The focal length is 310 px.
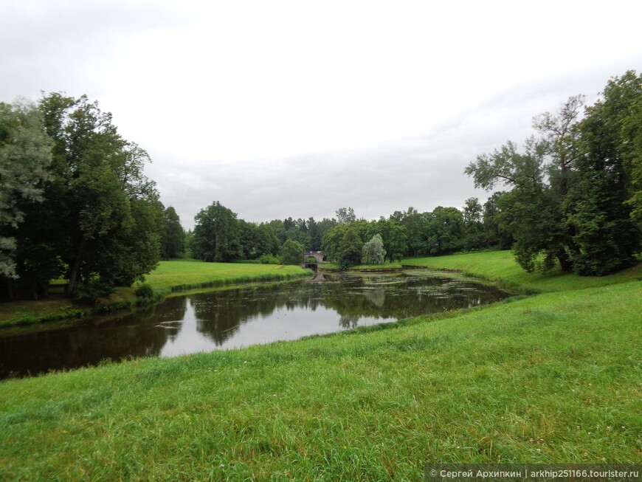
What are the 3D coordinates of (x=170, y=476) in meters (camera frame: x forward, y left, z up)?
(3.54, 1.71, -2.67)

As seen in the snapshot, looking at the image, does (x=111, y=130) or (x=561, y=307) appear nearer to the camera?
(x=561, y=307)

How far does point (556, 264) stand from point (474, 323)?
26.4 m

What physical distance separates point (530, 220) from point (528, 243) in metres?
2.34

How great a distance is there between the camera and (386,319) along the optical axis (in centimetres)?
2119

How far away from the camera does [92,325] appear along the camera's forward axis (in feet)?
71.3

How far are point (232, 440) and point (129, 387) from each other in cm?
463

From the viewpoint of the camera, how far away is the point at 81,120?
86.1ft

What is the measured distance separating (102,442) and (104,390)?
352cm

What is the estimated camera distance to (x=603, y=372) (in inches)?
214

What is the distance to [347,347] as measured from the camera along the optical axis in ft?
32.4

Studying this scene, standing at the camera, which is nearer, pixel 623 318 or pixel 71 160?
pixel 623 318

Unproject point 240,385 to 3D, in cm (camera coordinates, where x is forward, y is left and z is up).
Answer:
(670, 172, -310)

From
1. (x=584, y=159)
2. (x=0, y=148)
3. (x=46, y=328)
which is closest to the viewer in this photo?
(x=0, y=148)

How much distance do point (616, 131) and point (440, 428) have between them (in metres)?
30.0

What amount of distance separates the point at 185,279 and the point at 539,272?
42748mm

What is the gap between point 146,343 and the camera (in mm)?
17594

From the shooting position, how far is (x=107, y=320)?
23188 mm

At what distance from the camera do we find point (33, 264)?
917 inches

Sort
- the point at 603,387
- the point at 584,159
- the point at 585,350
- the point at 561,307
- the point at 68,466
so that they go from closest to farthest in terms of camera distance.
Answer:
the point at 68,466 < the point at 603,387 < the point at 585,350 < the point at 561,307 < the point at 584,159

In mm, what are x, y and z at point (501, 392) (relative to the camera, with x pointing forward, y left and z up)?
(4980, -2877, -2412)

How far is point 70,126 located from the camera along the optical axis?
25.9 metres

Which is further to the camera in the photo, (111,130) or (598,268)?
(111,130)
